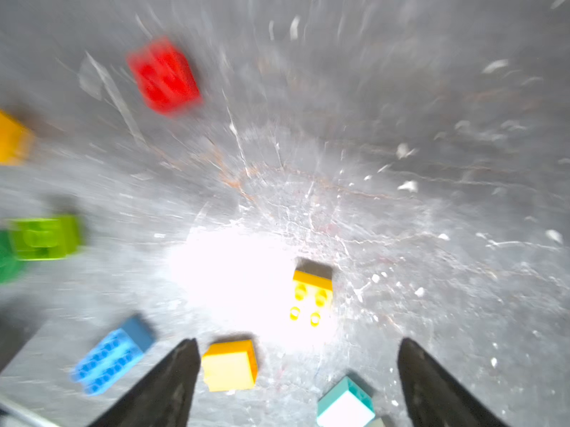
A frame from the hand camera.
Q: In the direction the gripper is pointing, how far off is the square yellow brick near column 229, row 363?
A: Around 6.6 cm
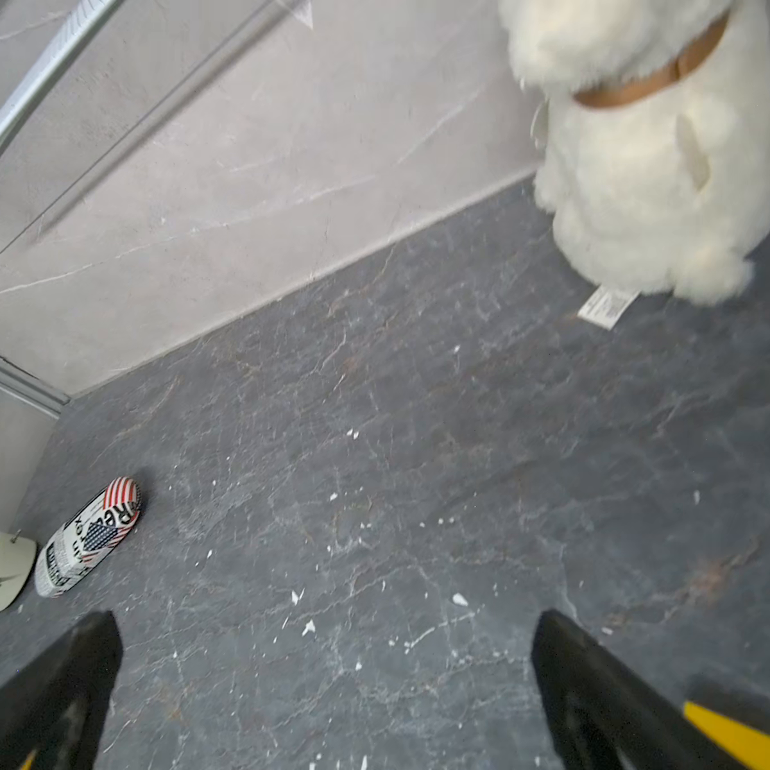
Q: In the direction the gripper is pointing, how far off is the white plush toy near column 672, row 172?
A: Around 18.5 cm
